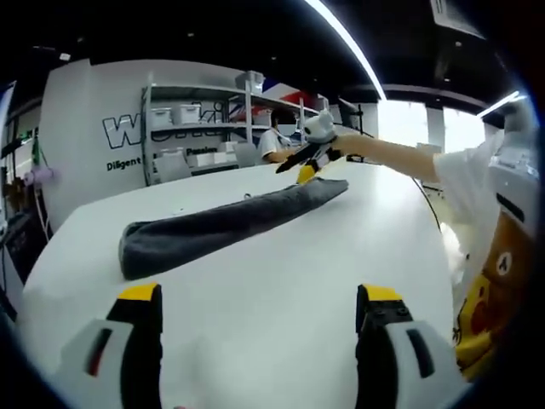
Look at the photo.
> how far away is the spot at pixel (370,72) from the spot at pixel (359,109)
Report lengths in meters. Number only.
2.129
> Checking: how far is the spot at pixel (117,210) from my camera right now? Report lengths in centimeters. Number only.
48.5
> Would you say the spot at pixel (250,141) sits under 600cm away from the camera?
yep
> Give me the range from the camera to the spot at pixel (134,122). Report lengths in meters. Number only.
1.778
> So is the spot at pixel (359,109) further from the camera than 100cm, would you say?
yep
